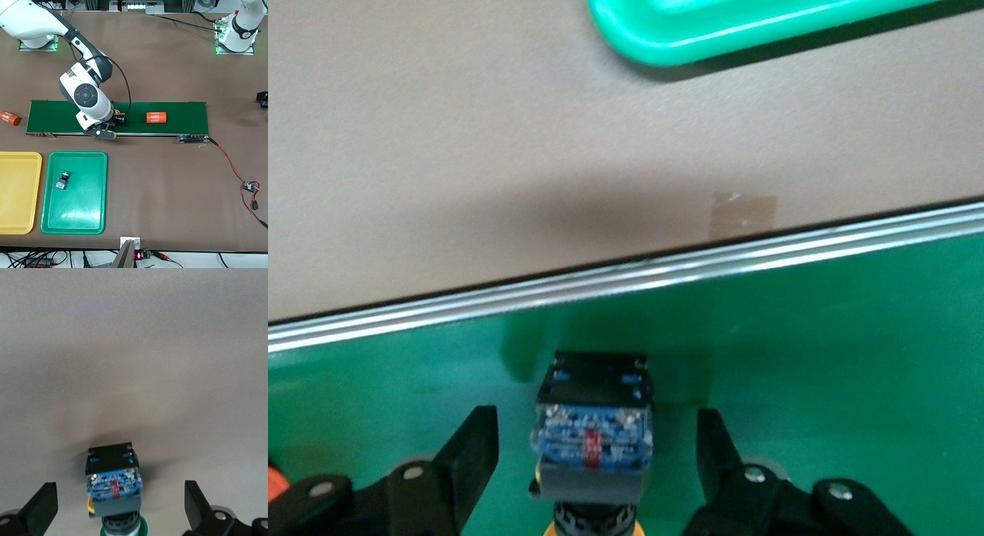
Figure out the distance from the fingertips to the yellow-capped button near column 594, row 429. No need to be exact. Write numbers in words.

Forty-five millimetres

